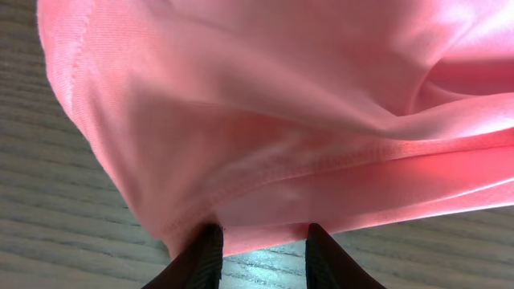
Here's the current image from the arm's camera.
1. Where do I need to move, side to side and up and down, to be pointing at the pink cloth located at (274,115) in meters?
Right by 0.006 meters, then up by 0.043 meters.
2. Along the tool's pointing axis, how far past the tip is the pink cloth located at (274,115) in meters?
About 0.012 meters.
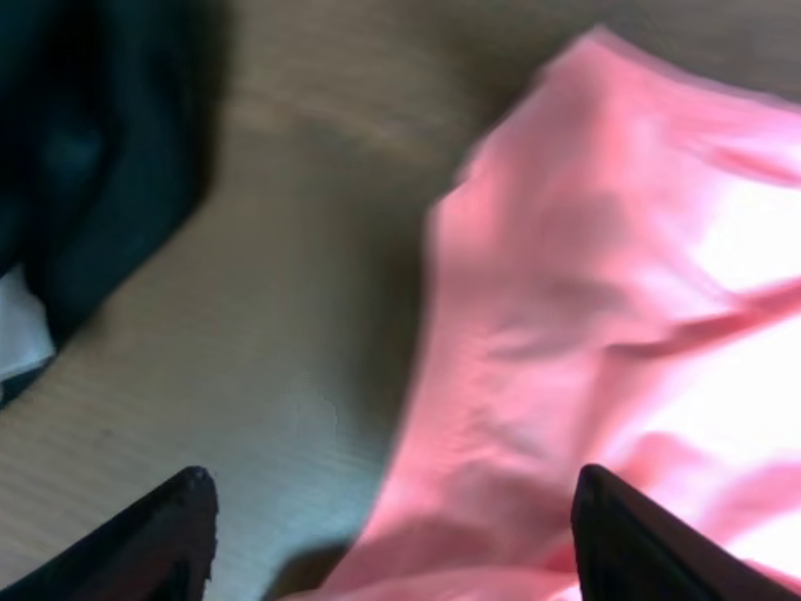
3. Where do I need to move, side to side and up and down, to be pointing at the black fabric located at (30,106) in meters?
Left by 0.100 meters, then up by 0.055 meters.
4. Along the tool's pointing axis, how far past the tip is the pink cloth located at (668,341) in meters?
About 0.092 meters.
